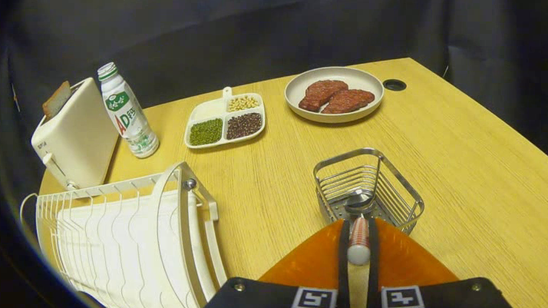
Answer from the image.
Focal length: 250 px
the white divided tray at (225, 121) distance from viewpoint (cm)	45.3
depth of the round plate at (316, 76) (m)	0.517
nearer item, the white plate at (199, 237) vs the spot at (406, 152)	white plate at (199, 237)
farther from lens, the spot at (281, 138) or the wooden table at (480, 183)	spot at (281, 138)
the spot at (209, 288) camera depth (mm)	224
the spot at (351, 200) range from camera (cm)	27.5
